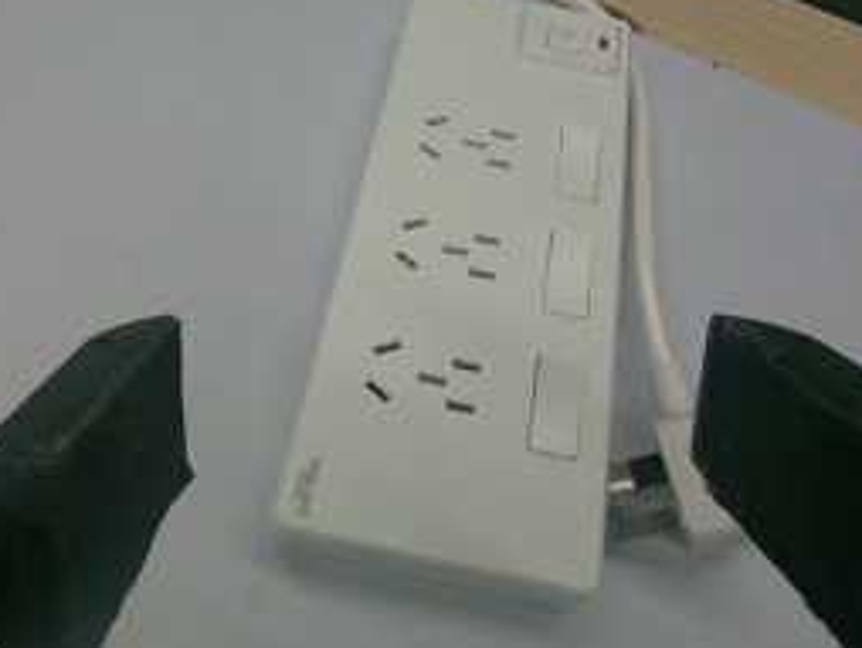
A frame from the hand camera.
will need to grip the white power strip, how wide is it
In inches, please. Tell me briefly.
For the white power strip, the width is 3.3 in.

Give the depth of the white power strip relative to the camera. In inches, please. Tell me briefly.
Measured from the camera, the white power strip is 8.8 in away.

